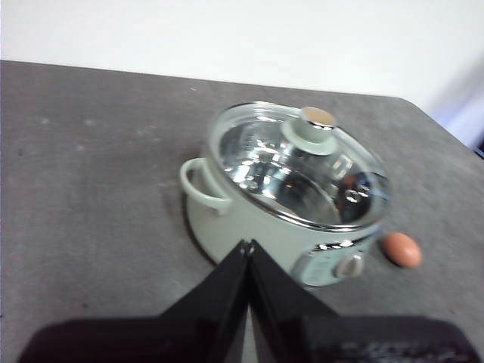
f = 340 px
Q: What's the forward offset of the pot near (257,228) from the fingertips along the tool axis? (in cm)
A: 19.4 cm
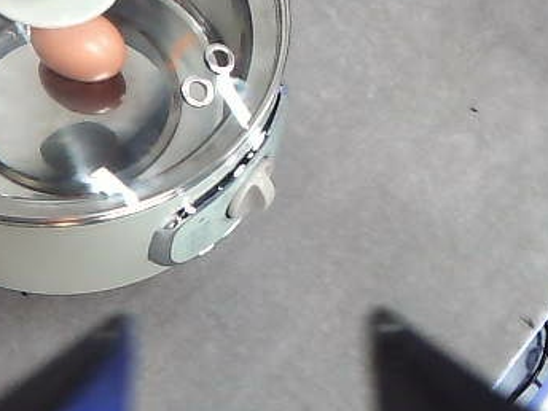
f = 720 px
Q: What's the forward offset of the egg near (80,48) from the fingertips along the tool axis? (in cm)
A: 27.8 cm
